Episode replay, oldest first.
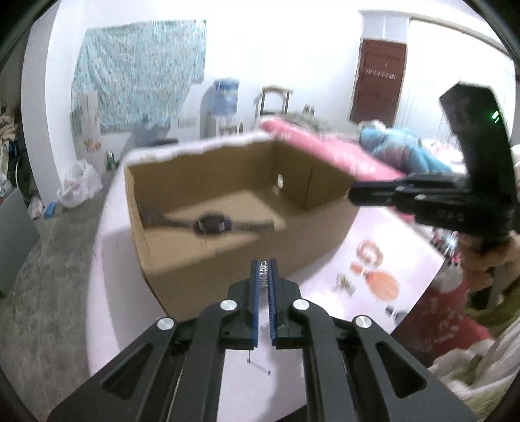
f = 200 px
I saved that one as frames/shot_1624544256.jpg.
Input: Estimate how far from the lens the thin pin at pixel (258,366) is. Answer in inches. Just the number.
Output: 6.4
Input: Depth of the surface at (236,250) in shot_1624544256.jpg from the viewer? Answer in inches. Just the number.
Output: 5.8
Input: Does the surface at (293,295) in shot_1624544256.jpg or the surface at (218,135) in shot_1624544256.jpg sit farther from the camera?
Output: surface at (218,135) in shot_1624544256.jpg
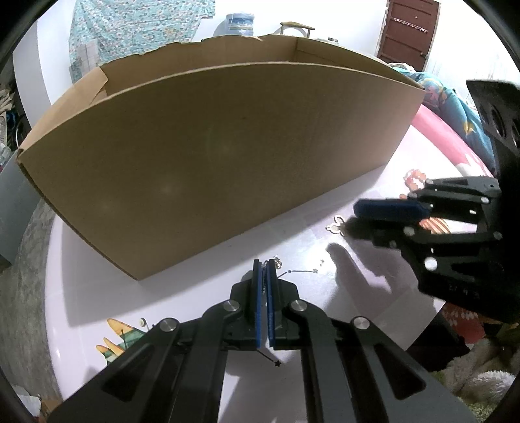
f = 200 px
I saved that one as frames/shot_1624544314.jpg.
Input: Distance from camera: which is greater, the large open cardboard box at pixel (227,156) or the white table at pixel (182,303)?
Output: white table
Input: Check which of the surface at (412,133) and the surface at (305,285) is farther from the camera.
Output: surface at (412,133)
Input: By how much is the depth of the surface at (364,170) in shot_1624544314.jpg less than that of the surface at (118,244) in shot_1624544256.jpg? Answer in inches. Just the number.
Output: 2.9
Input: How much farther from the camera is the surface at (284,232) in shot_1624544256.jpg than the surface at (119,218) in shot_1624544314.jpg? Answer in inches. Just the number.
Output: 4.0
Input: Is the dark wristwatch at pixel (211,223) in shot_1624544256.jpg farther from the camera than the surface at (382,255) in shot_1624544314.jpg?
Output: Yes.
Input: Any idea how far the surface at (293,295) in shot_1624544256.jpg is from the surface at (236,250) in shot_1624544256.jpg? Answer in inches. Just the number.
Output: 2.9
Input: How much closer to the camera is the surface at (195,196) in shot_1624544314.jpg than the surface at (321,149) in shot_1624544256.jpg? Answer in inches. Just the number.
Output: 19.2
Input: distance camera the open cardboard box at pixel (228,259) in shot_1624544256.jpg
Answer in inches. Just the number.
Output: 5.9
